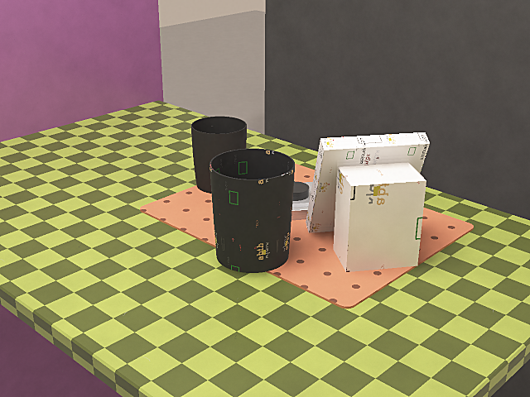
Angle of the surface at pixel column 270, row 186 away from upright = 2°
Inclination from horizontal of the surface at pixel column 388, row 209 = 90°
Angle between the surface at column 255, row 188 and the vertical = 2°
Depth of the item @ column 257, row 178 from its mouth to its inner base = 11.4 cm
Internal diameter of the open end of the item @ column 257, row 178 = 9.5 cm
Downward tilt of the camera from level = 24°
